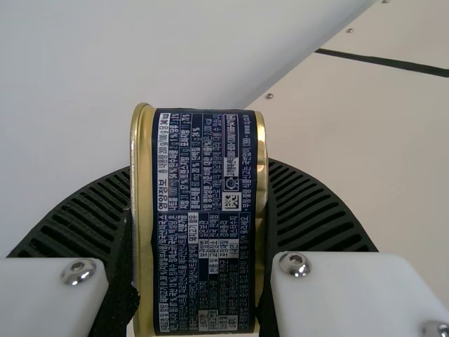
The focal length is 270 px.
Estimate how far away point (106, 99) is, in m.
0.40
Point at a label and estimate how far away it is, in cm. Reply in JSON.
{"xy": [205, 149], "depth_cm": 9.8}
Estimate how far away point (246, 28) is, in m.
0.47
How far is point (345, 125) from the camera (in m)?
0.42
